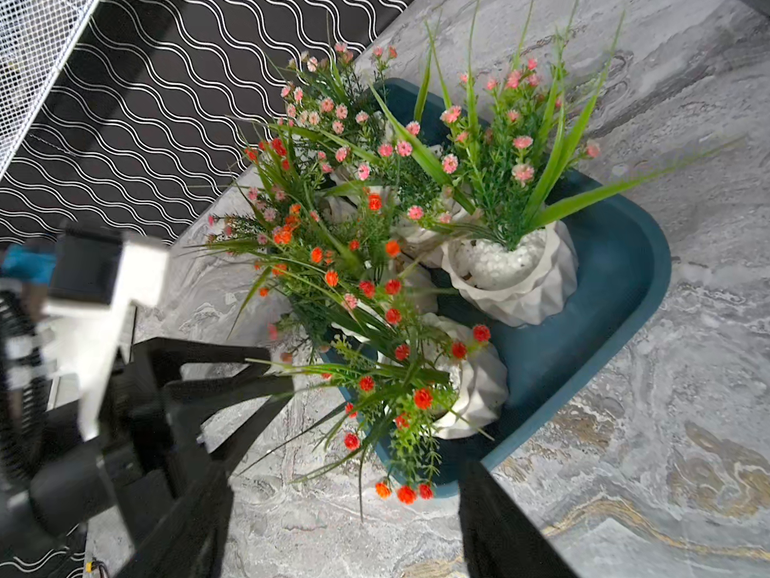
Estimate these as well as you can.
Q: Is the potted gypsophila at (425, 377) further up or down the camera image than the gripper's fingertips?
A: The potted gypsophila at (425, 377) is further up in the camera image.
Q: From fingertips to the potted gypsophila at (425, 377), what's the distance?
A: It measures 5.7 inches.
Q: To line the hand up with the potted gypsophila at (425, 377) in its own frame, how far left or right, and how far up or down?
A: You'd move 1.9 inches to the right and 2.6 inches down.
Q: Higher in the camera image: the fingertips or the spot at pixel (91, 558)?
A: The fingertips are higher in the camera image.
